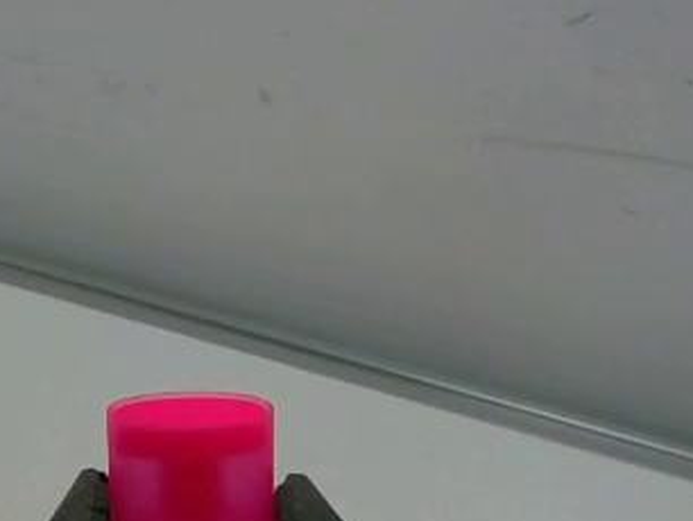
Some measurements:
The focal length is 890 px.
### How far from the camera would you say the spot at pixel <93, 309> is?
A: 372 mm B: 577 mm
B

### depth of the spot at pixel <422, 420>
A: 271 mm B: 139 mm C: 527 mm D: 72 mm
C

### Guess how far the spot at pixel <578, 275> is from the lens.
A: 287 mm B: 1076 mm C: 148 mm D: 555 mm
D

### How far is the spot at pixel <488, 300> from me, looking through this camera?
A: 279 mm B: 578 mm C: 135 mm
B

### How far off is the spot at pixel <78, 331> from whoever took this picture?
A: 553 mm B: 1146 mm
A

